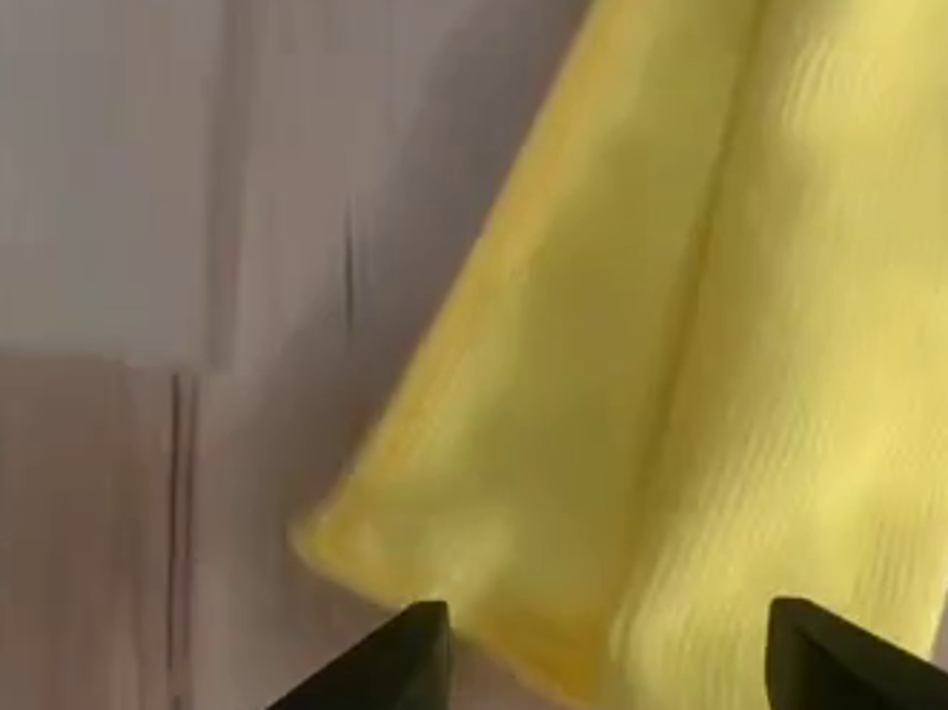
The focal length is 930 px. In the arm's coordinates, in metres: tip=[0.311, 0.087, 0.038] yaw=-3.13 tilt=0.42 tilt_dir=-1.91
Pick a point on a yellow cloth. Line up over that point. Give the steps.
Yellow cloth: pixel (691, 425)
Where the gripper would land: (561, 611)
Offset right in the image ~ 0.018 m
Offset up in the image ~ 0.029 m
Image right, in the arm's axes = (cos(yaw), sin(yaw)) = (cos(-3.13), sin(-3.13)) = (-1.000, -0.012)
Image up, in the arm's axes = (-sin(yaw), cos(yaw)) = (0.012, -1.000)
Move = offset right * image right + offset up * image up = 0.018 * (-1.000, -0.012) + 0.029 * (0.012, -1.000) = (-0.018, -0.029) m
New position = tip + move = (0.311, 0.087) + (-0.018, -0.029) = (0.293, 0.058) m
Distance to move = sqrt((-0.018)**2 + (-0.029)**2) = 0.034 m
Already lined up (within 0.02 m)? 0.034 >= 0.02, so no
